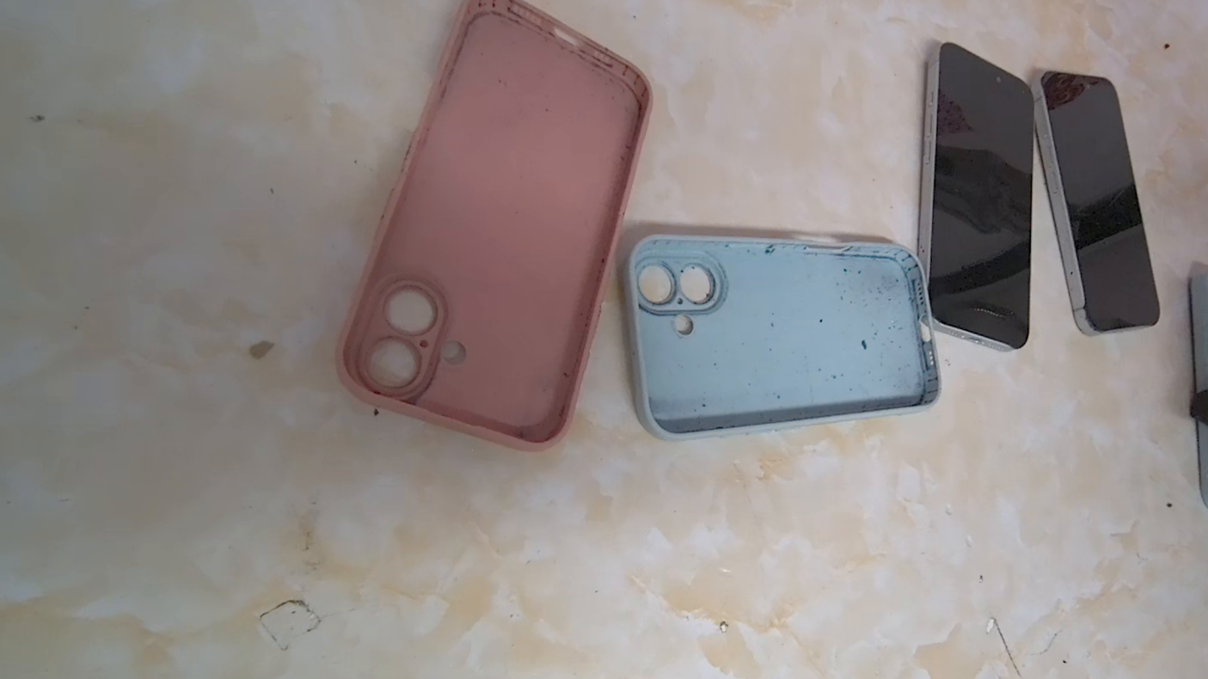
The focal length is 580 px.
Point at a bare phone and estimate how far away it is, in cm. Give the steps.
Pixel: (976, 193)
Endpoints: (972, 340), (978, 57)
Span in the image = √((978 − 972)² + (340 − 57)²) = 283 px
Physical span ≈ 14.8 cm
Distance = focal length × physical span / span in the image = 580 × 14.8 / 283 = 30.3 cm
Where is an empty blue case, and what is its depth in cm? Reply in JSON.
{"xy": [785, 345], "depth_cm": 24.9}
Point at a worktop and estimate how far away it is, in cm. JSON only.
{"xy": [660, 560], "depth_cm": 21.7}
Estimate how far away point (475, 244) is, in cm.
20.3
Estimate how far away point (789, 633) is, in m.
0.235
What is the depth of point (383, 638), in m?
0.179
